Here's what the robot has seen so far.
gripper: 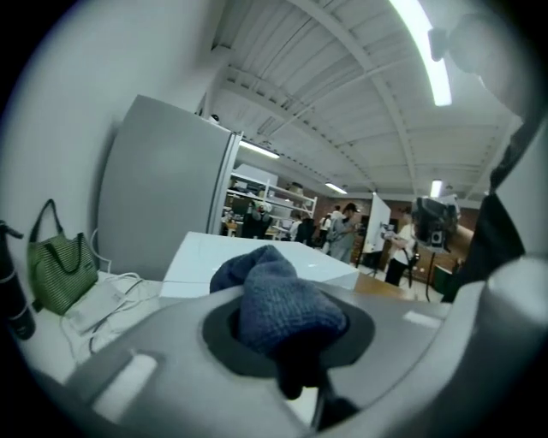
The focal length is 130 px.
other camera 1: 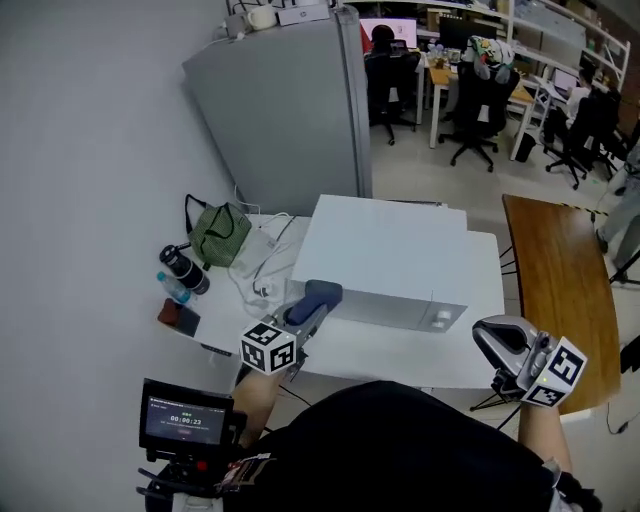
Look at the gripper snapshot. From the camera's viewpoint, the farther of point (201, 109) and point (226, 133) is point (201, 109).
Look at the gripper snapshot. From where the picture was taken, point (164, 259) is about 43.6 cm away.
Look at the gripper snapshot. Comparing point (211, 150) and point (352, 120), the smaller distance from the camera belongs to point (211, 150).
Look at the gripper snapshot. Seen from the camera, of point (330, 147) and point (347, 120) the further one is point (330, 147).
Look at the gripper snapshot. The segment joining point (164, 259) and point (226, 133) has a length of 64.7 cm.
